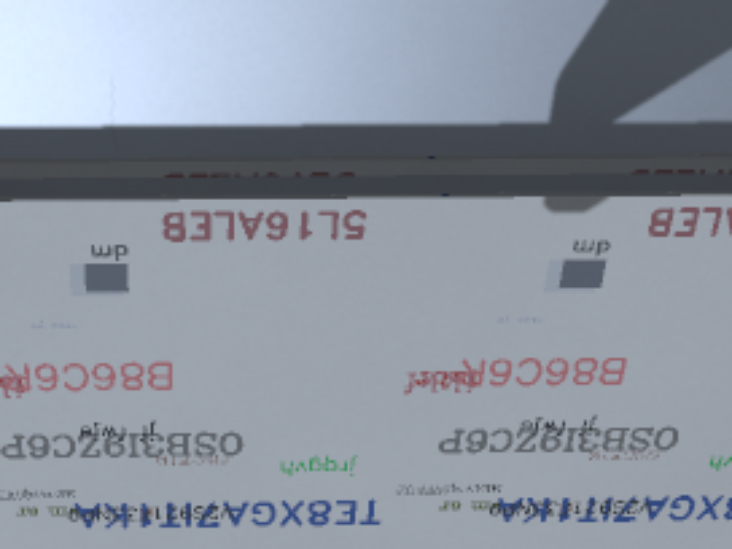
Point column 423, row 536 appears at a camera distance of 180 millimetres.
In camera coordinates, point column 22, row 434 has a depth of 164 millimetres.
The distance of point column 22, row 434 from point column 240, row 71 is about 52 millimetres.
